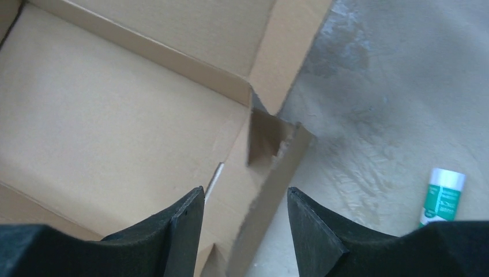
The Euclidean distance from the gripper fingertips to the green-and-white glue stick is 5.6 inches.
